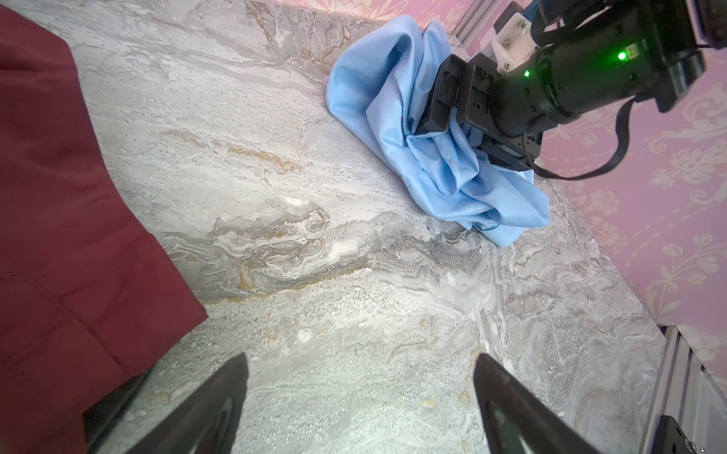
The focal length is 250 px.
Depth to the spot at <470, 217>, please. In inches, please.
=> The spot at <470, 217> sits about 13 inches away.
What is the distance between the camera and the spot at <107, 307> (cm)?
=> It's 14 centimetres away.
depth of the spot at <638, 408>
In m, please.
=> The spot at <638, 408> sits about 0.35 metres away.
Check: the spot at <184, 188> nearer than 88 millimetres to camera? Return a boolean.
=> False
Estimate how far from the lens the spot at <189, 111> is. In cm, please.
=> The camera is 24 centimetres from the spot at <189, 111>.
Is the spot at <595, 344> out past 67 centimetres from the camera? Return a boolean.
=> False
